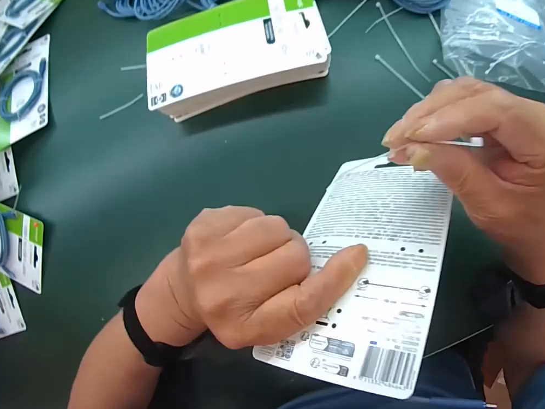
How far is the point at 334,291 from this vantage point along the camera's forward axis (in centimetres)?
17.2

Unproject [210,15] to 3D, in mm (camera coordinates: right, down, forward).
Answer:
(-76, -200, 314)

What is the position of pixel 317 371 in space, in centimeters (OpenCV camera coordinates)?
(2.0, 8.6, 15.7)

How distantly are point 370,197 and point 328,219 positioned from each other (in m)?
0.033

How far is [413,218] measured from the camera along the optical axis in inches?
7.58

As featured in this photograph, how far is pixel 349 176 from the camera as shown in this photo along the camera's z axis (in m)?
0.260

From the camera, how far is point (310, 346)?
0.550 feet

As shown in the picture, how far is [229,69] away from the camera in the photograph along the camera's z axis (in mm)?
305

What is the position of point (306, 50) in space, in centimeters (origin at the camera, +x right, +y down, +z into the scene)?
(2.6, -14.6, 29.4)

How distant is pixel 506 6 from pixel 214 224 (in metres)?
0.389

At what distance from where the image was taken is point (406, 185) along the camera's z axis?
0.218 meters

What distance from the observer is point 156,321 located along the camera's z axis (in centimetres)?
23.9

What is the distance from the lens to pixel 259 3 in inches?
12.14

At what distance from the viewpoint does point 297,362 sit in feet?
0.547
